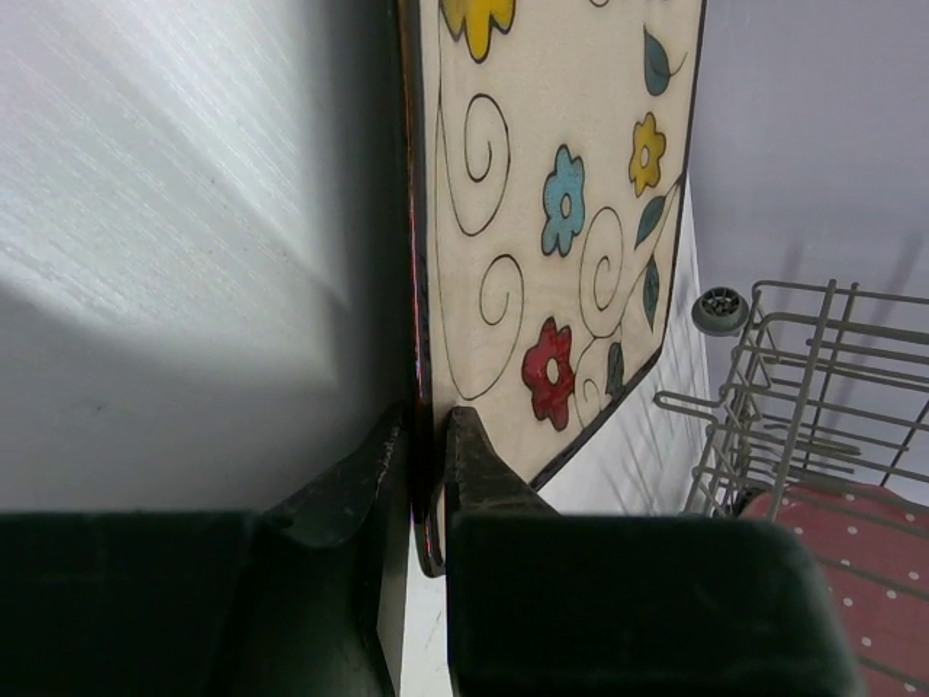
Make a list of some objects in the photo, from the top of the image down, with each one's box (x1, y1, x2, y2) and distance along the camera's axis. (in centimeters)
1. metal wire dish rack: [655, 280, 929, 696]; 52.6 cm
2. red polka dot tray: [742, 485, 929, 696]; 47.2 cm

